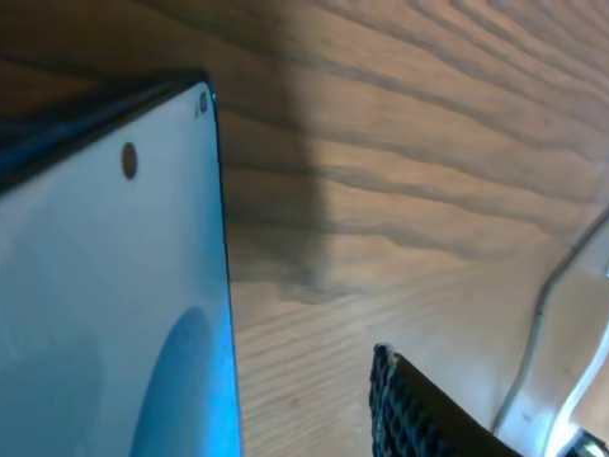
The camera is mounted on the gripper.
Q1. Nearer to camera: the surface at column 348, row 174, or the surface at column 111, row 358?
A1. The surface at column 111, row 358

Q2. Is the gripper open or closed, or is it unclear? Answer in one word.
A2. Unclear

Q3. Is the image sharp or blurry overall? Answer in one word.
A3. Blurry

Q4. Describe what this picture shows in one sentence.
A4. A device with a pale blue and white screen and a dark edge is on a brown wood-grain surface, with a black ridged tip at the bottom and a clear or pale curved-edged object at the right.

